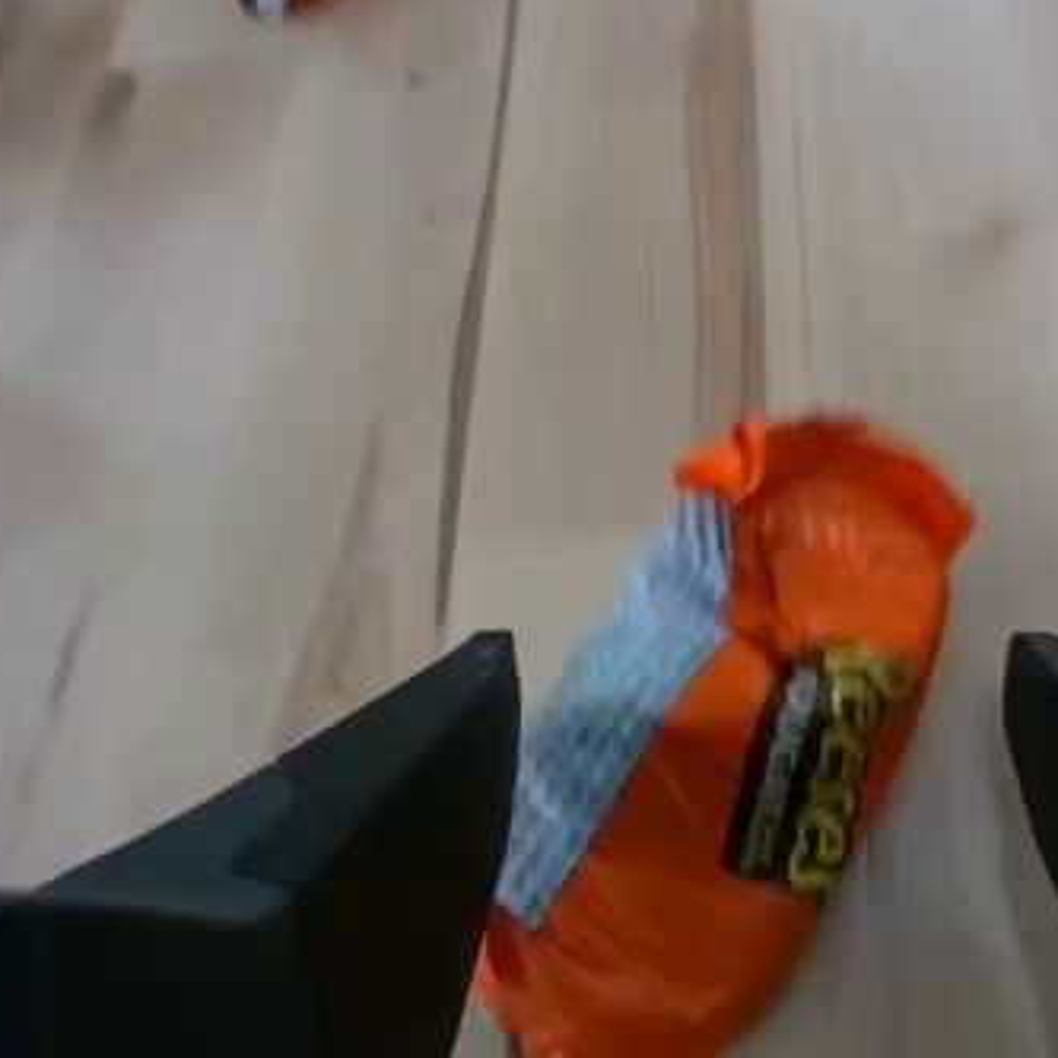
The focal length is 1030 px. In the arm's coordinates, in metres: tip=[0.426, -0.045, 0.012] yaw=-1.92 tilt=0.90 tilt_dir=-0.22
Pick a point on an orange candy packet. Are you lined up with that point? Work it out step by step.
Orange candy packet: pixel (716, 738)
Where the gripper would land if it went straight down: (768, 675)
Offset right in the picture ~ -0.005 m
Offset up in the picture ~ -0.006 m
Picture right, in the arm's axes = (cos(yaw), sin(yaw)) = (cos(-1.92), sin(-1.92)) = (-0.342, -0.940)
Picture up, in the arm's axes = (-sin(yaw), cos(yaw)) = (0.940, -0.342)
Move = offset right * picture right + offset up * picture up = -0.005 * (-0.342, -0.940) + (-0.006) * (0.940, -0.342) = (-0.004, 0.007) m
Target = tip + move = (0.426, -0.045) + (-0.004, 0.007) = (0.422, -0.038) m
Length of the move = sqrt((-0.004)**2 + 0.007**2) = 0.008 m
Lined up (within 0.02 m)? 0.008 < 0.02, so yes
